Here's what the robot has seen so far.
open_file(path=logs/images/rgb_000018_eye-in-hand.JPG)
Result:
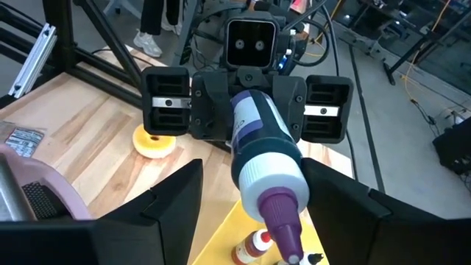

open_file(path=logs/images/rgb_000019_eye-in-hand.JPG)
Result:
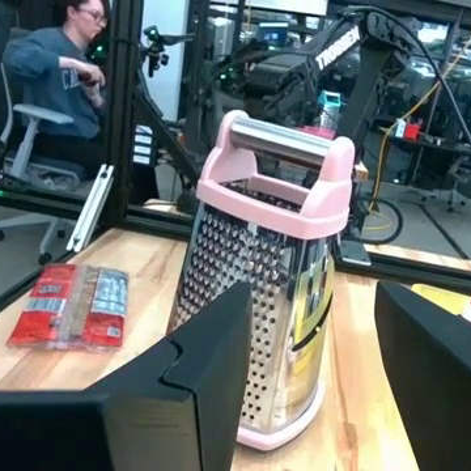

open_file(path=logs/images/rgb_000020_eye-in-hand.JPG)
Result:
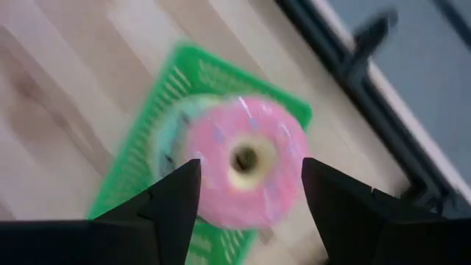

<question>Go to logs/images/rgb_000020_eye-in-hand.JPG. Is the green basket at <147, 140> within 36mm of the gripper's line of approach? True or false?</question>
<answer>False.</answer>
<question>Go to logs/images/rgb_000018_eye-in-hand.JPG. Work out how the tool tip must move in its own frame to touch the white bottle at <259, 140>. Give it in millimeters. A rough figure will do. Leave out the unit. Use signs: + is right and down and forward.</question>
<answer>0, -15, 0</answer>
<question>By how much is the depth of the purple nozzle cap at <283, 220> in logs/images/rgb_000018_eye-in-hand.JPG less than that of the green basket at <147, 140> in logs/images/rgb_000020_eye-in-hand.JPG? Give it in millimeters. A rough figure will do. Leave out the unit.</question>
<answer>93</answer>
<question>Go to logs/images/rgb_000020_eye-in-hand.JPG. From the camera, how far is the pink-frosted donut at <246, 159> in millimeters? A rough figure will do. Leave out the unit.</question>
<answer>145</answer>
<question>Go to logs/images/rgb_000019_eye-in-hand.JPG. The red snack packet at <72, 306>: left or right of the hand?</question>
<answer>left</answer>
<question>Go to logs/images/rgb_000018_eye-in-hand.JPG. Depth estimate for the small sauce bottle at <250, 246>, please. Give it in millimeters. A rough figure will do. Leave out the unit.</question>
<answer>361</answer>
